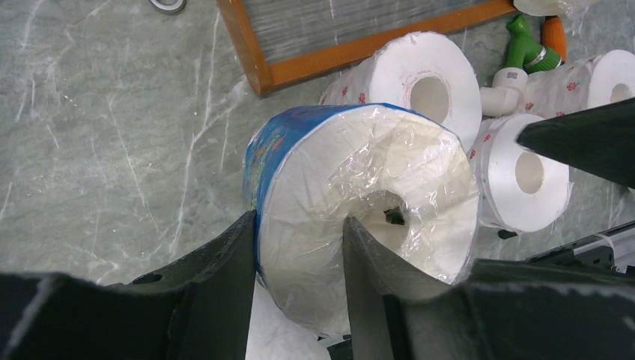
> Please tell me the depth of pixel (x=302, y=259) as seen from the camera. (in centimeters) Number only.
13.7
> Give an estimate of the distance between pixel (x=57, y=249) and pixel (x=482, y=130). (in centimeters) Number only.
38.7
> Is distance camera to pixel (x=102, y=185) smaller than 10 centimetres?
Nope
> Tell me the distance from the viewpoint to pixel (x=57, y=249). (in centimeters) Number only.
26.7
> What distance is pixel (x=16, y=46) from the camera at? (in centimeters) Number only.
25.5
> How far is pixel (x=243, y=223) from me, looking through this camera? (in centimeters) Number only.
12.3
